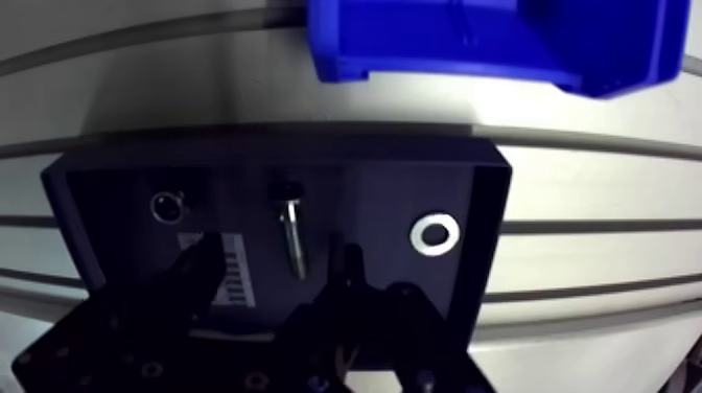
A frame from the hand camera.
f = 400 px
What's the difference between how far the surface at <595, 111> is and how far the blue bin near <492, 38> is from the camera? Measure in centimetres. That's about 3.3cm.
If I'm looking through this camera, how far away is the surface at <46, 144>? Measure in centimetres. Somewhere near 17.9cm.
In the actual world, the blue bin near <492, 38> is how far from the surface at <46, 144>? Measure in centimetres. About 23.1cm, straight-line.
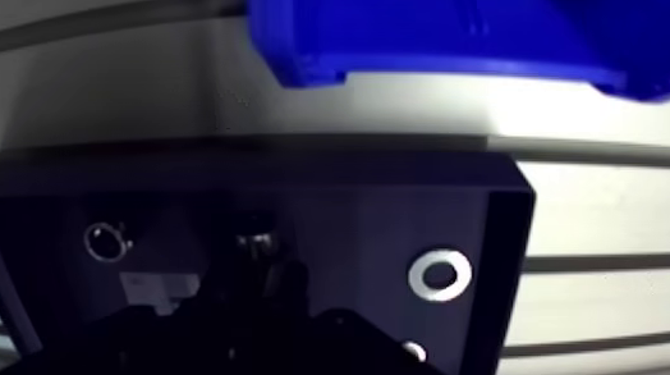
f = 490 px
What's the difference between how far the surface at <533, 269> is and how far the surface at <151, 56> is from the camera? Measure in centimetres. That's about 3.5cm.
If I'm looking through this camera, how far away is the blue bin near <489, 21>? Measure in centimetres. Somewhere near 12.6cm.
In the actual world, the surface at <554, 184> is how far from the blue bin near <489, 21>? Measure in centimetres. About 7.5cm, straight-line.
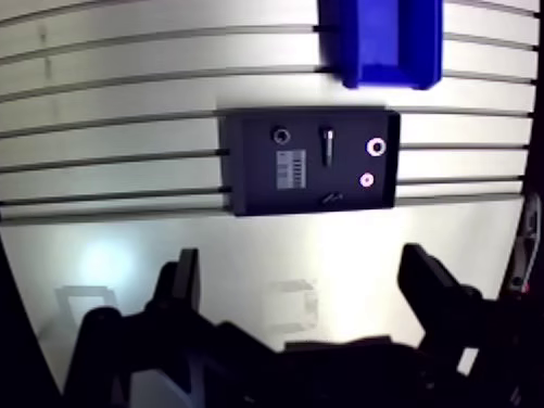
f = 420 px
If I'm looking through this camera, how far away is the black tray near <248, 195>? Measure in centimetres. Somewhere near 53.1cm.
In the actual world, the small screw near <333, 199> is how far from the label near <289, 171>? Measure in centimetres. About 7.0cm, straight-line.
